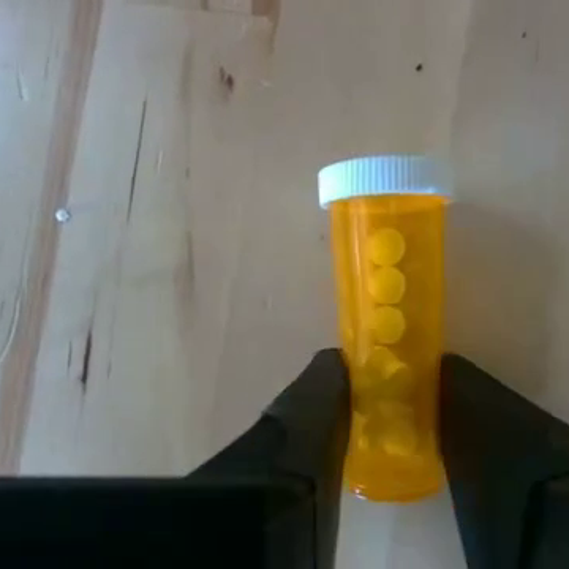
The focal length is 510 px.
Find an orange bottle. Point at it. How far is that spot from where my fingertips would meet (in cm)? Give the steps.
Where the fingertips would meet: at (400, 378), depth ≈ 11.0 cm
Orange bottle: at (383, 192), depth ≈ 9.4 cm
Forward = object depth - fingertip depth = 9.4 - 11.0 = -1.6 cm
Right of the fingertips ≈ -0.5 cm
Down from the fingertips ≈ -3.7 cm
Straight-line distance = √(forward² + right² + down²) = √((-1.6)² + (-0.5)² + (-3.7)²) = 4.1 cm
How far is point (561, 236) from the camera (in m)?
0.109
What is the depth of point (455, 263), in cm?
11.0
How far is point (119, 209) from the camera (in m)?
0.115
